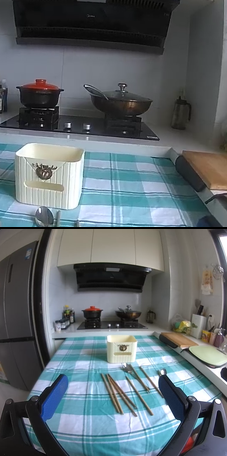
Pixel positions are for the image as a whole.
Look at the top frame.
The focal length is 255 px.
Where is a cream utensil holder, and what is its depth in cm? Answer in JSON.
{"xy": [50, 181], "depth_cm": 59.7}
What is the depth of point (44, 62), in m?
1.541
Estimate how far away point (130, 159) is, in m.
1.005
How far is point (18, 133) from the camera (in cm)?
105.9
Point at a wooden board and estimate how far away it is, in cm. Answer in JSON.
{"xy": [226, 176], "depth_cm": 67.7}
